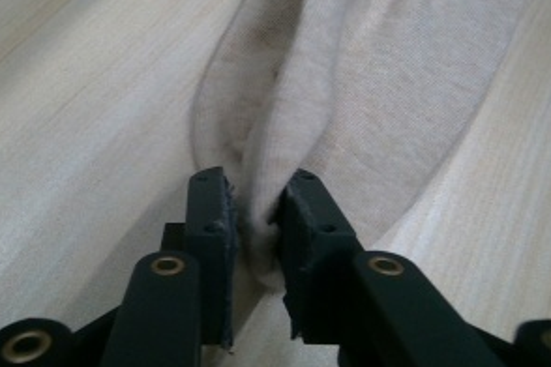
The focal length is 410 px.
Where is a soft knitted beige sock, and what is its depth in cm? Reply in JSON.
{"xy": [360, 53], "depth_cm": 13.5}
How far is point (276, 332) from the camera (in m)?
0.109
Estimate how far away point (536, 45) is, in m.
0.156
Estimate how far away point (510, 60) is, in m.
0.152
